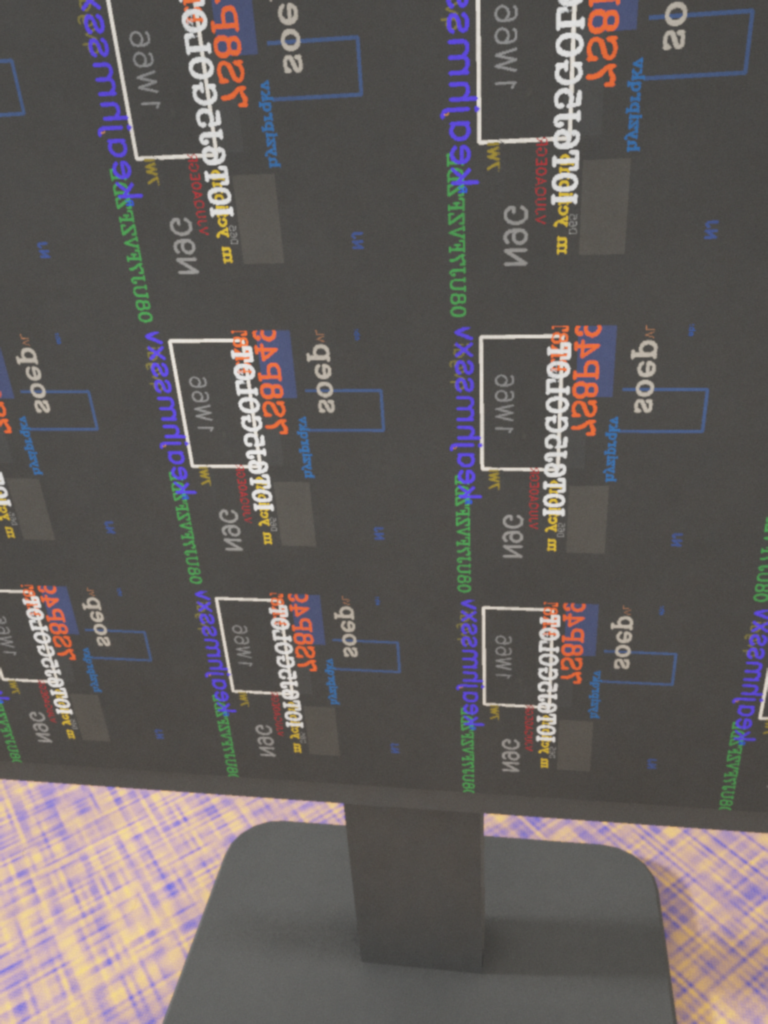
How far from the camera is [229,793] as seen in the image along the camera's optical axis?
13.93 inches

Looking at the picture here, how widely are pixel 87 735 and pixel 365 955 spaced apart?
167 mm

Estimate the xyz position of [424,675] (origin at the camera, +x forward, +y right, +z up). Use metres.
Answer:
(0.310, 0.014, -0.057)

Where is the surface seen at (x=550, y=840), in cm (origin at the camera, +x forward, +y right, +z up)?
(46.5, 8.6, -17.1)

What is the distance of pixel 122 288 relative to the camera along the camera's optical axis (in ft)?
0.846

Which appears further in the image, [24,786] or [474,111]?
[24,786]

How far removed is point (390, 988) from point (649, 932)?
12.2 centimetres

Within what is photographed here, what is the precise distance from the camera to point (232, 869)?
18.05 inches

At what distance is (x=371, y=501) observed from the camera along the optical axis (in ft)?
0.917

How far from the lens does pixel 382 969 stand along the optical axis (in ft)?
1.328

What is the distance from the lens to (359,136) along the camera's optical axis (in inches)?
8.99

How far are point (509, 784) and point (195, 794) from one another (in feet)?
0.832

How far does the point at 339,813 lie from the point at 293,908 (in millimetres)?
71

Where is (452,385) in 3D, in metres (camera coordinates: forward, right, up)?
(0.257, 0.020, 0.036)

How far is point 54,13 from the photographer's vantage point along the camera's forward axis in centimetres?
22.5

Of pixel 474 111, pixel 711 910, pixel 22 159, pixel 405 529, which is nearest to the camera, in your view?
pixel 474 111

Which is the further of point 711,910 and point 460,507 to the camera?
point 711,910

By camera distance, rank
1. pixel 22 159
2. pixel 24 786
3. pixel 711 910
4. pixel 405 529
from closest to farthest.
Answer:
pixel 22 159 → pixel 405 529 → pixel 711 910 → pixel 24 786

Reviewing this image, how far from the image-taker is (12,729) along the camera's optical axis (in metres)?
0.354

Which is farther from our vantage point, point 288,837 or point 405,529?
point 288,837

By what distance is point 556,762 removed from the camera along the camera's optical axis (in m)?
0.320

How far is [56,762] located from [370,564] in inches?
6.56

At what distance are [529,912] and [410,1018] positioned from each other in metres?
0.076
